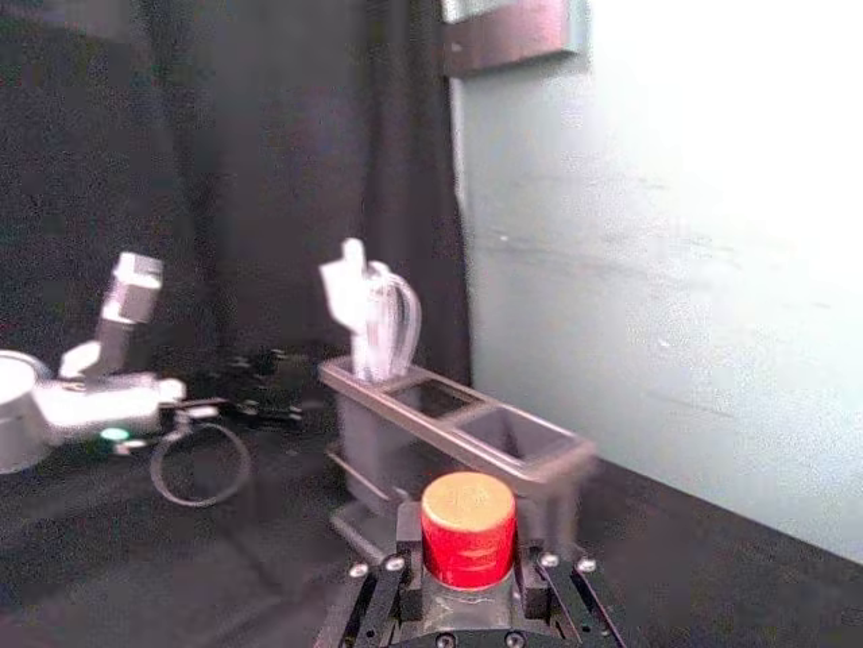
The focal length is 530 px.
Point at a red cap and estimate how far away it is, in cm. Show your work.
Location: (468, 506)
Edge pixels: (467, 473), (467, 587)
Apparent size = 587 - 473 = 114 px
True size ≈ 3.0 cm
Depth = focal length * true size / apparent size = 530 * 3.0 / 114 = 13.9 cm
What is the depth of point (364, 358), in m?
0.427
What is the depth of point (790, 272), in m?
0.668
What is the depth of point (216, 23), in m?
0.816
